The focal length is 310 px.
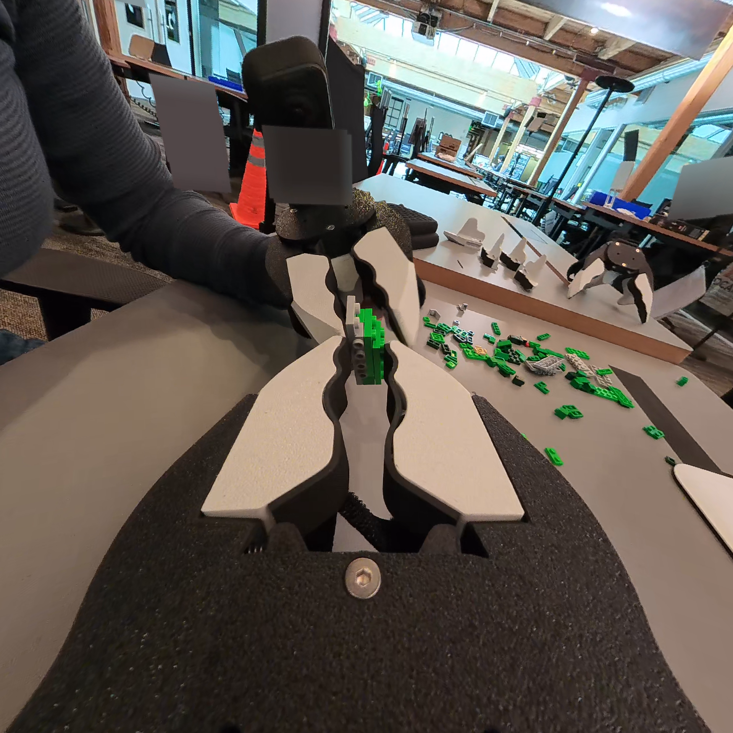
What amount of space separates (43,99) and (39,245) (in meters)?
0.12

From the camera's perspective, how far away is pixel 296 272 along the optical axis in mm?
192

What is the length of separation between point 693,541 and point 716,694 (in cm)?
11.0

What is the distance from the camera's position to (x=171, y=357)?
0.25 meters

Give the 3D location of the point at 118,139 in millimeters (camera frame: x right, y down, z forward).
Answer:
(-225, -206, 279)

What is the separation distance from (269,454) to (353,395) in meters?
0.19

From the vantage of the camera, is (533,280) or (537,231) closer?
(533,280)

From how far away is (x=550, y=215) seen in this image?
4.76 meters

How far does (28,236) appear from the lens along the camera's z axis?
207 mm

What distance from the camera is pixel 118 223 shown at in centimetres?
31.6

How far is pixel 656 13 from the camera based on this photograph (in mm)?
3301

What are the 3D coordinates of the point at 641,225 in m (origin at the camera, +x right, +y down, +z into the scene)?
(2.164, -1.114, 2.423)

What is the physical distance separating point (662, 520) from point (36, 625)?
1.276ft

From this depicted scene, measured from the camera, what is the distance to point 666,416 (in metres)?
0.38

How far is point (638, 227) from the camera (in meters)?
2.53

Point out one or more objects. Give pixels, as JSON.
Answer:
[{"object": "orange traffic cone", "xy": [254, 174]}]

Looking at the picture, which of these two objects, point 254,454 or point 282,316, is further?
point 282,316

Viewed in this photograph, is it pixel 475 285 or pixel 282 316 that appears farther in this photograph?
pixel 475 285
